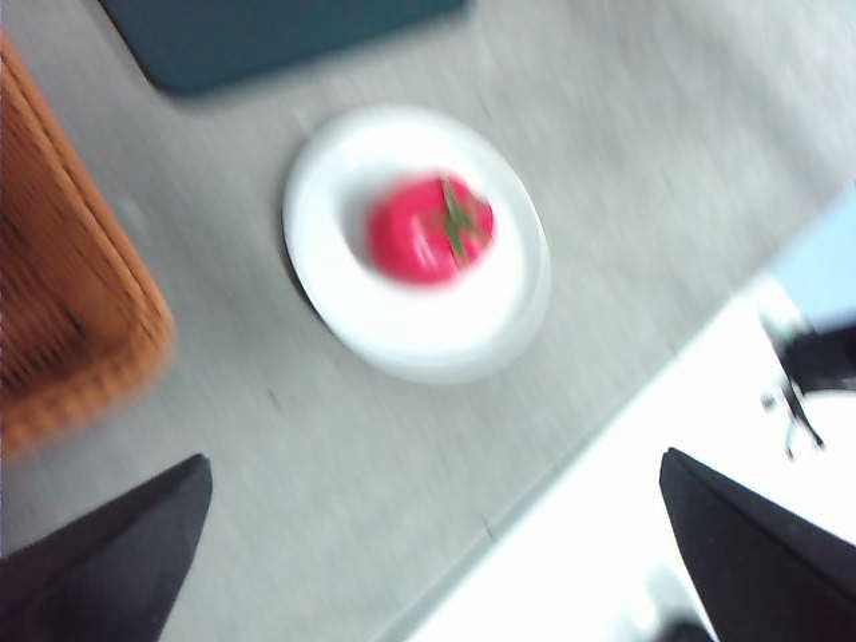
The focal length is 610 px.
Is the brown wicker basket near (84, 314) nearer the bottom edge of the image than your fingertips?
No.
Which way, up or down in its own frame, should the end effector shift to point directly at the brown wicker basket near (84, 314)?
Down.
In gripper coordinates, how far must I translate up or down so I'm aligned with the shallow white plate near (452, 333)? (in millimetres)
81 mm down.
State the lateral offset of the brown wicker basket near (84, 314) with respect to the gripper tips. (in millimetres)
180 mm left.
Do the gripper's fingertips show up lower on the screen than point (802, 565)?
No.
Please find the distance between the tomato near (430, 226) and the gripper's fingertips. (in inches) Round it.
10 in.
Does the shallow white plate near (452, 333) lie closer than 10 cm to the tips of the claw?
No.
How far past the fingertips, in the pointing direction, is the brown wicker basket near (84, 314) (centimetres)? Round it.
19 cm.
